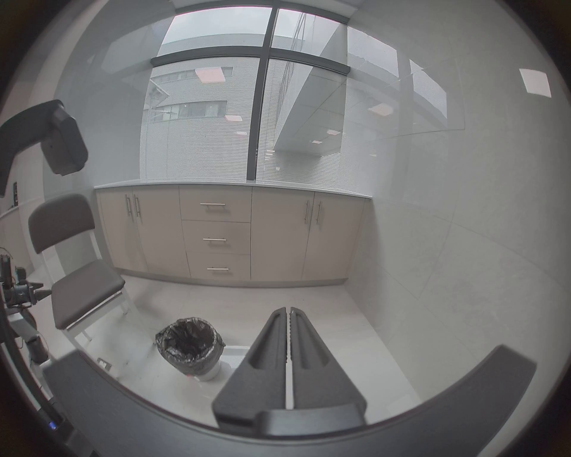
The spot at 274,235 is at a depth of 97.6 centimeters.
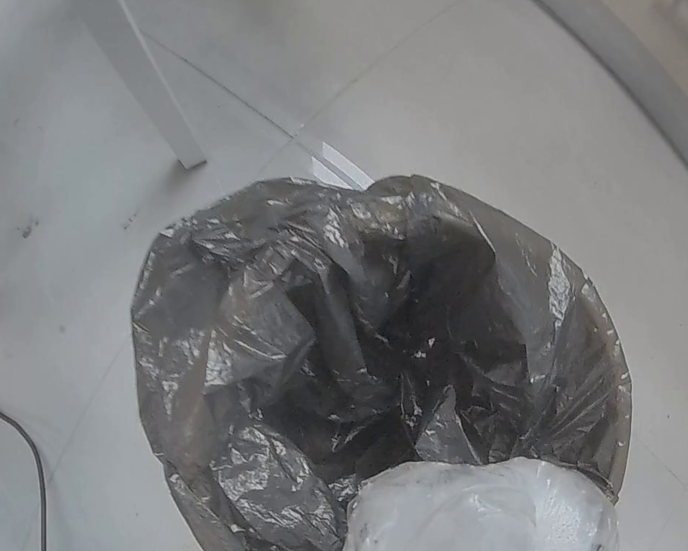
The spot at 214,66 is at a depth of 44.8 centimeters.
